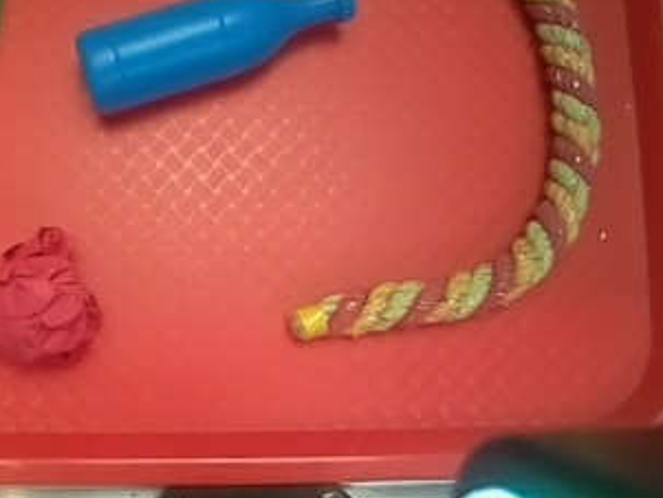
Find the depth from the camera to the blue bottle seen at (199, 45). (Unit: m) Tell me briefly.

Looks like 0.266 m.

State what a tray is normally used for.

A tray is normally used for holding or carrying items.

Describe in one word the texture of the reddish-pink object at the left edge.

Crumpled

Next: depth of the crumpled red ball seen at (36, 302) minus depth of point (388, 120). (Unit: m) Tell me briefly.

Estimated -0.073 m.

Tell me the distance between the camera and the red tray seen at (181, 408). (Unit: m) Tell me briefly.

Maybe 0.276 m.

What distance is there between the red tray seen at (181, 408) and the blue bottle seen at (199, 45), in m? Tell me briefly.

Close to 0.138 m.

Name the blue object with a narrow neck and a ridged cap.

A plastic bottle

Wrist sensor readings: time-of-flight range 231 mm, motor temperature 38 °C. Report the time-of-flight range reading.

The time-of-flight range reading is 231 mm.

